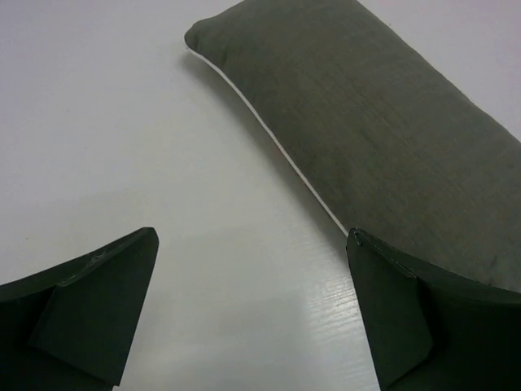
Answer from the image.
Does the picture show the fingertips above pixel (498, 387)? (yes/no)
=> yes
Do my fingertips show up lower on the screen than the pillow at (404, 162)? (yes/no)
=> yes
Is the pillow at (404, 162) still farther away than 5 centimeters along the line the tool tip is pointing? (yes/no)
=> yes
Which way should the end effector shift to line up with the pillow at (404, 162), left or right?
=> right
